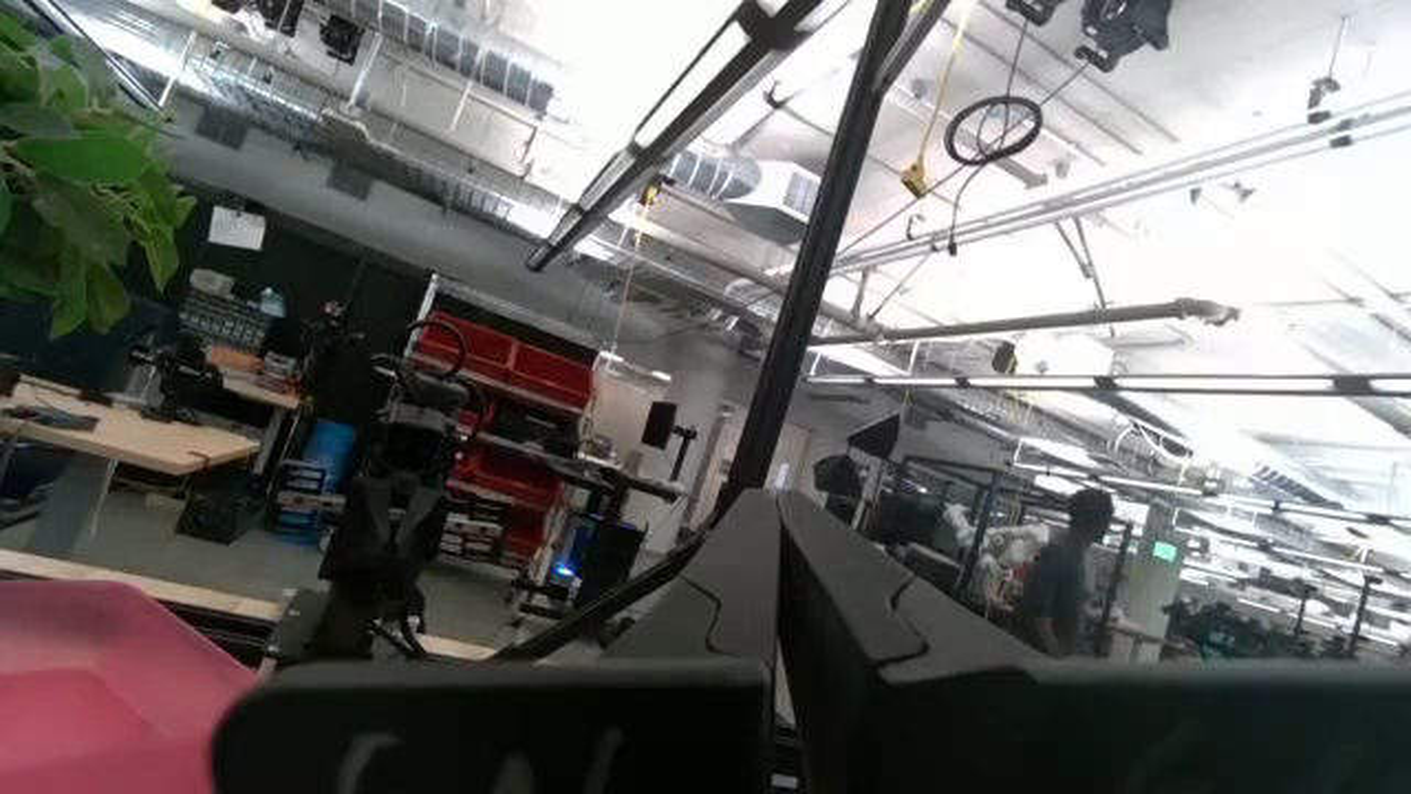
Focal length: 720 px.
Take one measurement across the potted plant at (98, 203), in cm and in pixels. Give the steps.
Physical size ≈ 15.5 cm
Endpoints: (98, 49), (98, 329)
Apparent size = 329 - 49 = 280 px
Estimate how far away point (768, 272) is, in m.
5.756
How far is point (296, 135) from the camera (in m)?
5.182
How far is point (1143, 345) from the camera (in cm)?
505.4
